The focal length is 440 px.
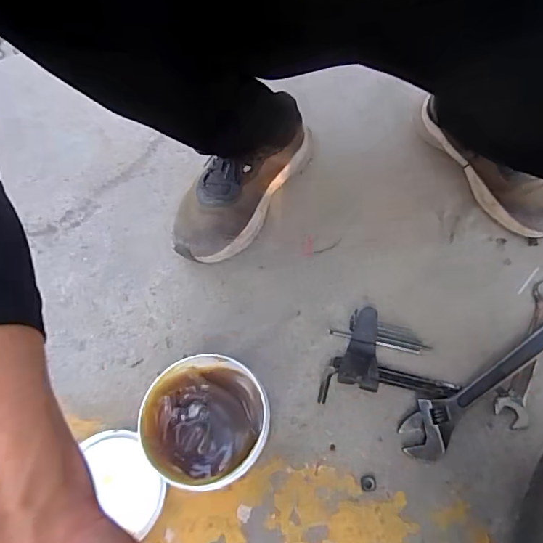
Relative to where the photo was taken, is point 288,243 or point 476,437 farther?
point 288,243

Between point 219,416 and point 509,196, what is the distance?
1.517 feet

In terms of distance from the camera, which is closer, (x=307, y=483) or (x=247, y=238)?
(x=307, y=483)

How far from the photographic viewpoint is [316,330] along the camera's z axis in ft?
1.890

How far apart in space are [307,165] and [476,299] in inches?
12.44

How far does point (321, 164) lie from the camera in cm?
68.5

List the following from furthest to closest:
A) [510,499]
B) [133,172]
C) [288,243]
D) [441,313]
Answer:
[133,172] → [288,243] → [441,313] → [510,499]

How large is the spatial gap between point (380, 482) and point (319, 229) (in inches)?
13.26

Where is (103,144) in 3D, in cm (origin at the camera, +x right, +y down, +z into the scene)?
(-27.6, -21.1, 75.3)

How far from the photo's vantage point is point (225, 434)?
0.456 meters

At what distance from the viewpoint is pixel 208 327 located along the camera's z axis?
58.7 centimetres

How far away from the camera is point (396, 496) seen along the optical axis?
482mm

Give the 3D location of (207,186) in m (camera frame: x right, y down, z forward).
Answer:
(-0.085, -0.114, 0.604)

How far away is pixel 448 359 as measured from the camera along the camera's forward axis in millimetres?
538

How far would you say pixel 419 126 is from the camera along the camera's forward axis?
0.698m

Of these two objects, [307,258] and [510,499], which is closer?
[510,499]

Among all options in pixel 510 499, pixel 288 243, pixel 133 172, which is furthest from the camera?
pixel 133 172

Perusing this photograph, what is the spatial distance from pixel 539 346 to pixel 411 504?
9.36 inches

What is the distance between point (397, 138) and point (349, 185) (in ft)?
0.394

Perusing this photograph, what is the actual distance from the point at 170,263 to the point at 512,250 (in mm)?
476

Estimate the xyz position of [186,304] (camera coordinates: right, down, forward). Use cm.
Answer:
(-11.3, 4.4, 60.6)

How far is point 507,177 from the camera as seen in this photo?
0.576 meters

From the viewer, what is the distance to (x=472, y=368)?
1.735ft
